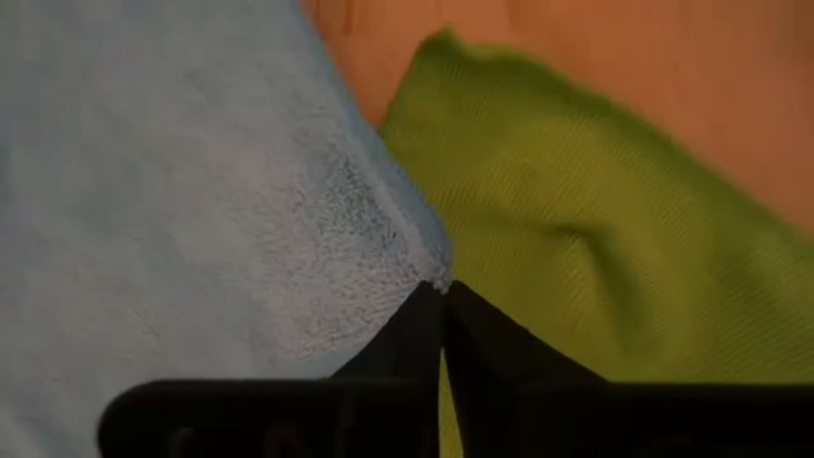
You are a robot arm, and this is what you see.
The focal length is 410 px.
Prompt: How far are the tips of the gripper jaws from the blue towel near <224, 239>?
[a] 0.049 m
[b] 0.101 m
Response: b

